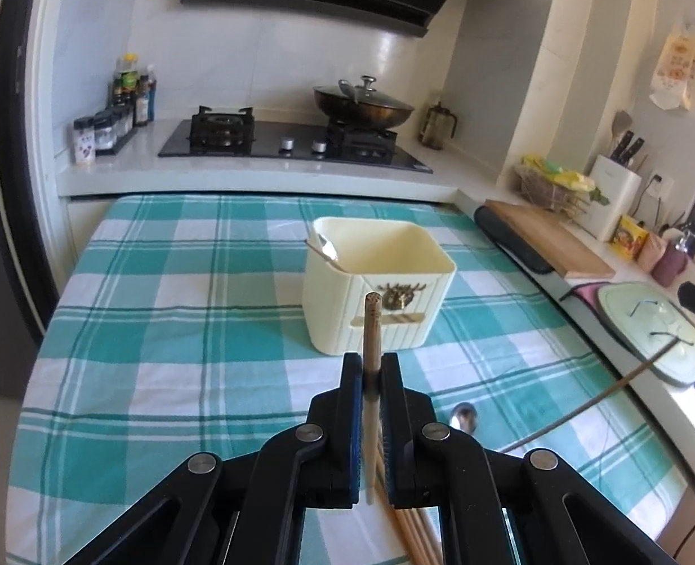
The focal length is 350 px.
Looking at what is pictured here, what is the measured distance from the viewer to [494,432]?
360 millimetres

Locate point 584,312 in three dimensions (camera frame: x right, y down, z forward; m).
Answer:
(0.431, 0.057, 0.529)

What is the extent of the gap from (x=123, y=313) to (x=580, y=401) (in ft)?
2.17

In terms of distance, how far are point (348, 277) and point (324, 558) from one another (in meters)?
0.27

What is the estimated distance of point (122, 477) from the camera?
0.772 ft

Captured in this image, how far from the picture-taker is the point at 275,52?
101.9 cm

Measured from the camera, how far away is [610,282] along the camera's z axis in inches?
23.31

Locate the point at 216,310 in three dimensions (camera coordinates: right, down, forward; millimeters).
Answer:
(-176, 38, 444)

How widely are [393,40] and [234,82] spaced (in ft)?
2.04

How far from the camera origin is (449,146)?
1.27 meters

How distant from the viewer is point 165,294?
446 mm

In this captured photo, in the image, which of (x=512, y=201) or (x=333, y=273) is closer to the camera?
(x=333, y=273)

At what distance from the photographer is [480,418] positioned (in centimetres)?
37.7

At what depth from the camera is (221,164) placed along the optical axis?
71.8 cm

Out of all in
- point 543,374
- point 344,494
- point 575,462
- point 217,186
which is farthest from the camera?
point 217,186

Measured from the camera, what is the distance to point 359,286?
1.182 ft

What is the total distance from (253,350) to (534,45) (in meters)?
1.14

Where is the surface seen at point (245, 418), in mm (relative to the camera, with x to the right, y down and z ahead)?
(-105, 139, 328)

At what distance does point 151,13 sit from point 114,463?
4.214 feet

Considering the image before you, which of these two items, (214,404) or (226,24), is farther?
(226,24)

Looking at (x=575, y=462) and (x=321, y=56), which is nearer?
(x=575, y=462)

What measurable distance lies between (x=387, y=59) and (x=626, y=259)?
3.635 feet

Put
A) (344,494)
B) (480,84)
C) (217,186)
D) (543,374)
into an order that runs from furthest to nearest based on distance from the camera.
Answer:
1. (480,84)
2. (217,186)
3. (543,374)
4. (344,494)
